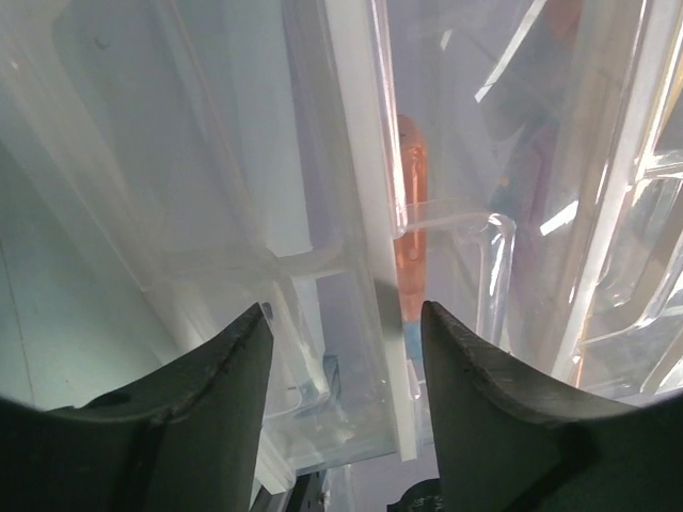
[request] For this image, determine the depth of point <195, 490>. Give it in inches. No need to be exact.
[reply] 3 in
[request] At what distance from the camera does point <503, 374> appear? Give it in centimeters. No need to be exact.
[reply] 9 cm
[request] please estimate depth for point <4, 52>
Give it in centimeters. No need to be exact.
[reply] 13 cm
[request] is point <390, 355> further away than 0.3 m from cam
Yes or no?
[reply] No
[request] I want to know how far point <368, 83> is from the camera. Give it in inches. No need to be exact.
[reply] 4 in
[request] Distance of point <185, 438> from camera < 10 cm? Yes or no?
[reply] Yes
